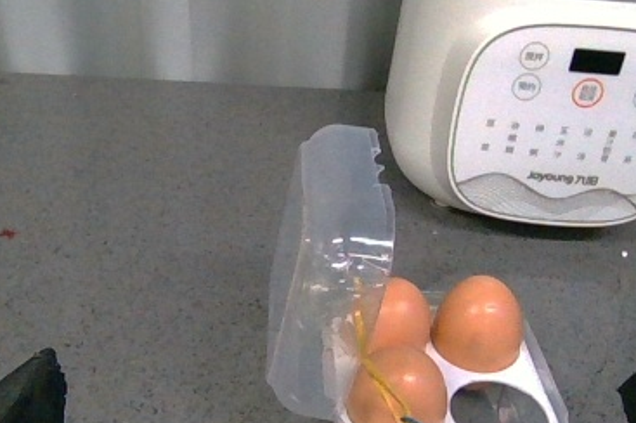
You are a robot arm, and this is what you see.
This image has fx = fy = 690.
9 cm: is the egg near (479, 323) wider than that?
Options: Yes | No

No

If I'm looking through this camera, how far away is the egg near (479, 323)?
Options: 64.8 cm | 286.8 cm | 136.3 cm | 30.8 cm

30.8 cm

